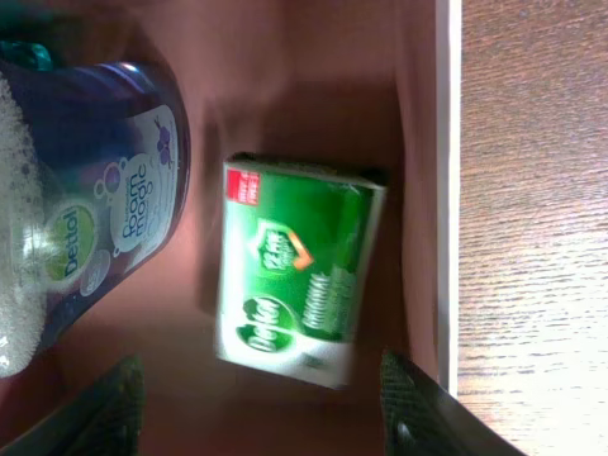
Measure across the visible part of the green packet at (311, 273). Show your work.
True size ≈ 5.1 cm
Edges: (223, 256), (362, 284)
Apparent size = sqrt((362 - 223)^2 + (284 - 256)^2) = 142 px
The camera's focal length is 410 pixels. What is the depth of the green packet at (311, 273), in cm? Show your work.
Depth = focal length * true size / apparent size = 410 * 5.1 / 142 = 14.7 cm
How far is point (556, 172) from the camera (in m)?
0.15
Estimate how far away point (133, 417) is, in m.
0.09
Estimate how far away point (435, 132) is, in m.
0.07
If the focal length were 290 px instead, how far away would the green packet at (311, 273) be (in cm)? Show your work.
Depth = focal length * true size / apparent size = 290 * 5.1 / 142 = 10.4 cm
